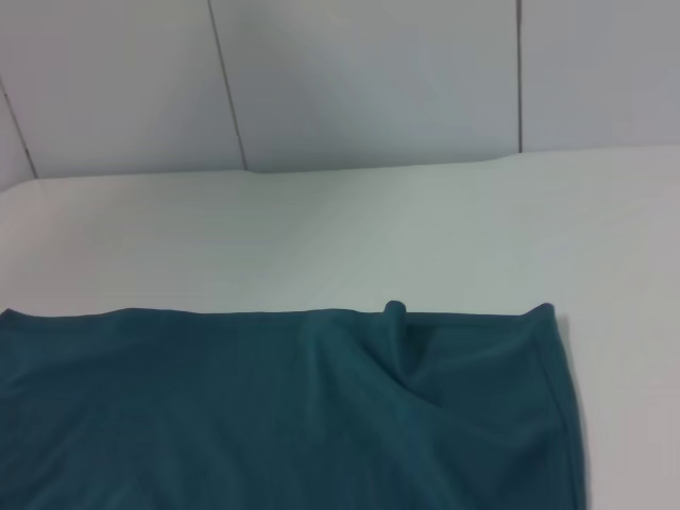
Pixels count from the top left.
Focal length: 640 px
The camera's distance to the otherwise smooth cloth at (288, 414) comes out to 17 inches.
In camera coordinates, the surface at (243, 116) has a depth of 35 inches.
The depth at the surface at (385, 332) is 19 inches.
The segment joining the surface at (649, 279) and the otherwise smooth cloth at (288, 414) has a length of 12 inches.
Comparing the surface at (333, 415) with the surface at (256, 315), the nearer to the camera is the surface at (333, 415).
